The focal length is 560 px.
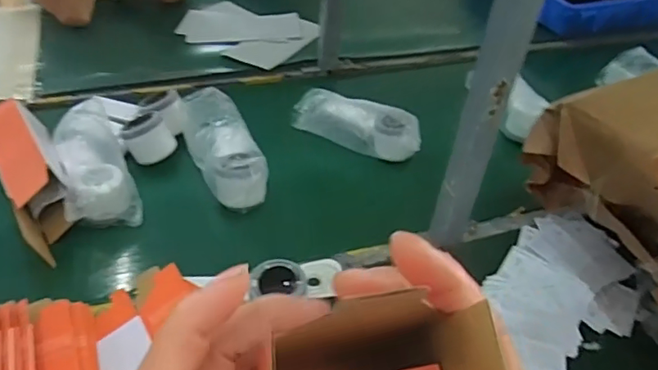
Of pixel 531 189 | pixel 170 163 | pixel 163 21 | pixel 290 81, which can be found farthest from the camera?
pixel 163 21

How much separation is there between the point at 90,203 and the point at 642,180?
56.8 cm

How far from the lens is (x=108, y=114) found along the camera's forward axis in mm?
744

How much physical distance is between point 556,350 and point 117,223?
51.0 centimetres

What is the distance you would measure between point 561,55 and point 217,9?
0.716m

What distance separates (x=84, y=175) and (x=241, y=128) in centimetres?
20.0

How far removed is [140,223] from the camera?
2.224 ft

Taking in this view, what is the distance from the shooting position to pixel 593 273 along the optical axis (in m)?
0.631

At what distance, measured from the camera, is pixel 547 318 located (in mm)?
592

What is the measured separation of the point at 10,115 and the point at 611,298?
746 millimetres

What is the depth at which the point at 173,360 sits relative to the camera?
0.547 ft

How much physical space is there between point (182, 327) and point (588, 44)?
1195mm

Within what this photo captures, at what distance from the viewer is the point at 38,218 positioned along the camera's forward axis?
0.639 metres

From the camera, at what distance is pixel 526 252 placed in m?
0.649

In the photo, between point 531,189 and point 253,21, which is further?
point 253,21

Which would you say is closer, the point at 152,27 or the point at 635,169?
the point at 635,169

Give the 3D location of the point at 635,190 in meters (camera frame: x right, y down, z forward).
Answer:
(0.285, 0.005, 0.518)

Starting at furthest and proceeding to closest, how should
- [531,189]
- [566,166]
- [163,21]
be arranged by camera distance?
[163,21], [531,189], [566,166]

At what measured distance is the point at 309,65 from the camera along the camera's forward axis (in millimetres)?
970

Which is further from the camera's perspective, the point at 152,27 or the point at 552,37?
the point at 552,37

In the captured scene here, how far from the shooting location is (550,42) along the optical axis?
113.5 cm

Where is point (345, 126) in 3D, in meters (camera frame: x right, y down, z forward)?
(0.024, -0.084, 0.802)

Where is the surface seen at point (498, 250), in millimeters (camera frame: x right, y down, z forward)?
(200, 78, 659)
